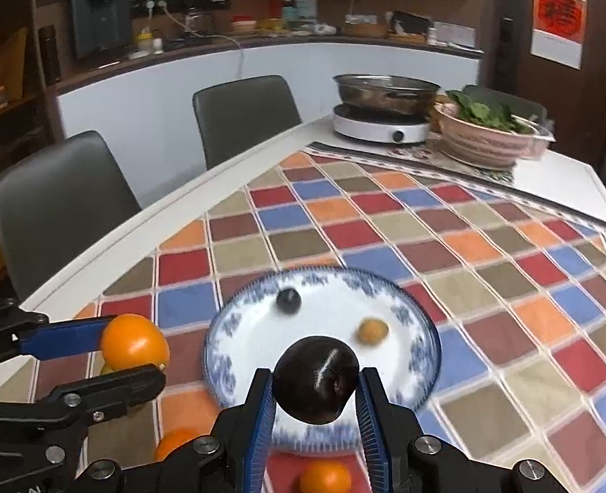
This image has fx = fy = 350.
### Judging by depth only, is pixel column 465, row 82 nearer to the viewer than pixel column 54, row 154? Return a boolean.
false

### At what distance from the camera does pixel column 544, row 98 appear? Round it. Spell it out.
sixty-seven inches

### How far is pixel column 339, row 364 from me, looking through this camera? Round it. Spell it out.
four inches

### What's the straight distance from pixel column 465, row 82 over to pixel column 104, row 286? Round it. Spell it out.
seventy-three inches

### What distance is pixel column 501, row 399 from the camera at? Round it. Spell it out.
ten inches

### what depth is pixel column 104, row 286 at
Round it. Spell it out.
sixteen inches

